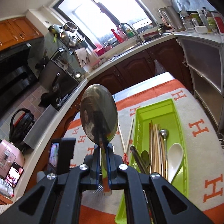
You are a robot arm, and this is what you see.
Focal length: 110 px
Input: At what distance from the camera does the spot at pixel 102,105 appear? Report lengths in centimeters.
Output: 10cm
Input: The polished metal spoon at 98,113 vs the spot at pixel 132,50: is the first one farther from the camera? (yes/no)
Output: no
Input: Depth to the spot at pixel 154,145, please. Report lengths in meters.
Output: 0.23m
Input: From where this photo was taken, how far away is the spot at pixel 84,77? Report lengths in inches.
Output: 51in
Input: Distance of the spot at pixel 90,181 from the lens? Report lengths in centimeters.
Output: 6cm
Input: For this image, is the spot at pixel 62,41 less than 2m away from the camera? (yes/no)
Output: yes
